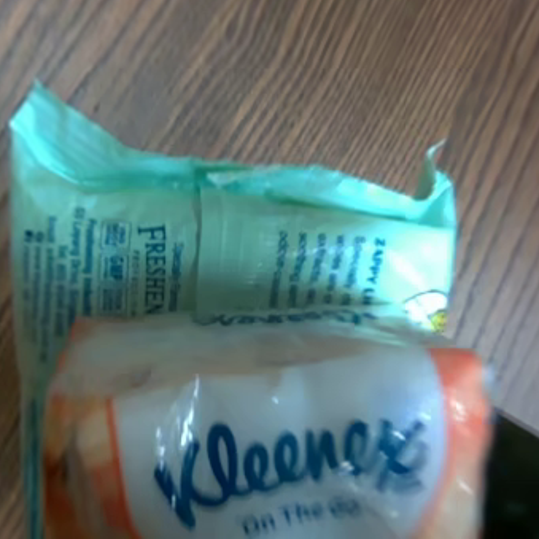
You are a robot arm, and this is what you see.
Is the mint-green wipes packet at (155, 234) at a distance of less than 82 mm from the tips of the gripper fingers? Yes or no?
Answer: yes
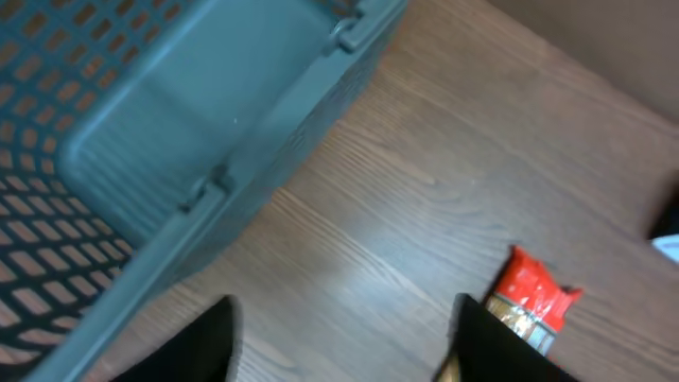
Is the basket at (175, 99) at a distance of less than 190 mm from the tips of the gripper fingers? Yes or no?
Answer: no
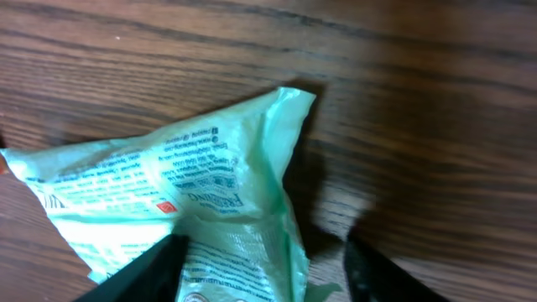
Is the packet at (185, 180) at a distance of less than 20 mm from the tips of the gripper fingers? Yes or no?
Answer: no
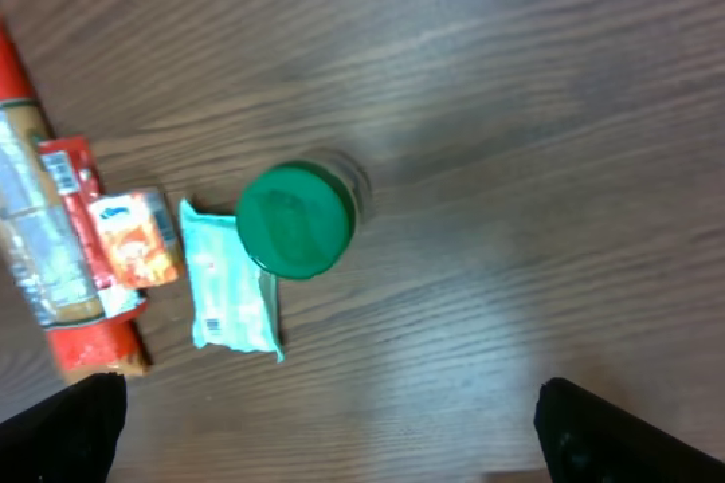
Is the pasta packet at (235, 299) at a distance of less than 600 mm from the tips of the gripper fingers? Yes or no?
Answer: yes
